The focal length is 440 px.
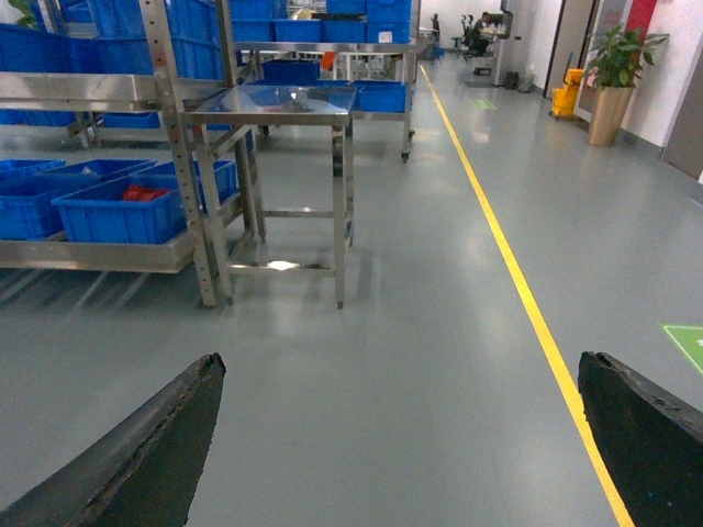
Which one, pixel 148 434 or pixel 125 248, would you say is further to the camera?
pixel 125 248

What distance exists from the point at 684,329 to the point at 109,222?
2.197 m

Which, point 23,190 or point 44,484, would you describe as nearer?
point 44,484

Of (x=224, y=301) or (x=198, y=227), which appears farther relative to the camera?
(x=224, y=301)

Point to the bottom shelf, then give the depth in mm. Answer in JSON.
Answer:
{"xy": [89, 254], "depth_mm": 1547}

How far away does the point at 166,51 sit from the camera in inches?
51.75

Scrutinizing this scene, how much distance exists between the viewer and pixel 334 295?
1927 millimetres

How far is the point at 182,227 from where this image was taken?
5.616ft

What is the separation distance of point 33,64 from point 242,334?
1181 mm

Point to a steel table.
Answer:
[275,104]

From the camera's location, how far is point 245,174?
2.164 meters

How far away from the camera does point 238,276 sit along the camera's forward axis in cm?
206.1

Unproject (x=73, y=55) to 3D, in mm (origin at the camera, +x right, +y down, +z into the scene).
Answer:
(-1107, -850, 1712)

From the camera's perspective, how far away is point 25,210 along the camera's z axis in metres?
1.548

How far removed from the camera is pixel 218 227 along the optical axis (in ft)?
5.489

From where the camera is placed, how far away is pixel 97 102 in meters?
1.270

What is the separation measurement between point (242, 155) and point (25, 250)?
37.59 inches

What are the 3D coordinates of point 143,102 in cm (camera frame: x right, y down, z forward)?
(-64.1, -51.2, 131.4)

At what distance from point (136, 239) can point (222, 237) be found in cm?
30.4
